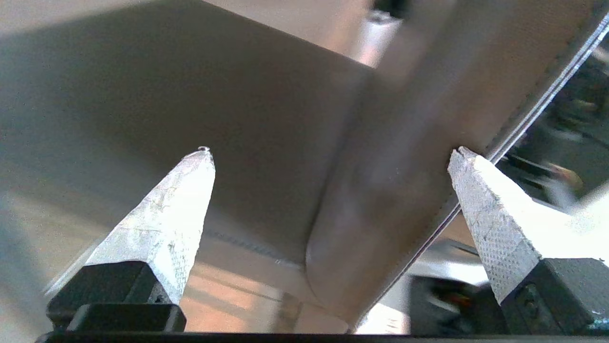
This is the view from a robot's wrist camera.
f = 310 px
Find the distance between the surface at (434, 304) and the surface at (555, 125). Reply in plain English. I get 35.9 cm.
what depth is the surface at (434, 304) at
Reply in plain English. That's 56.0 cm.
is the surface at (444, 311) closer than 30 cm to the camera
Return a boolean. False
